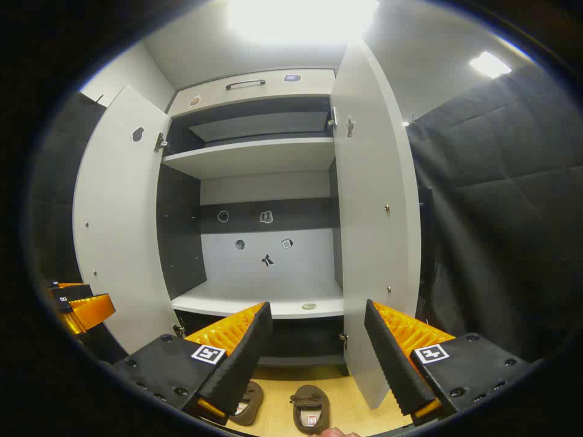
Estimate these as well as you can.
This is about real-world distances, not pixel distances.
Estimate the distance that separates the point at [296, 308] and the point at [297, 153].
Answer:
About 0.461 m
I'd like the distance from the camera to the point at [467, 186].
Answer:
About 0.610 m
Estimate how far from the lens the point at [382, 178] is.
Answer:
About 0.175 m
Estimate depth: the point at [295, 206].
Answer:
About 0.690 m
Where along the depth axis is the point at [171, 164], counting from the camera?
Answer:
About 0.472 m
Could you tell me how far apart the point at [295, 206] and the point at [382, 178] really are?
Answer:
About 0.520 m
Which is closer to the camera if you compare the point at [296, 308] and the point at [370, 267]?
Answer:
The point at [370, 267]
Is the point at [297, 153] less than 0.99 m out from the lens? (Y/N)
Answer:
Y
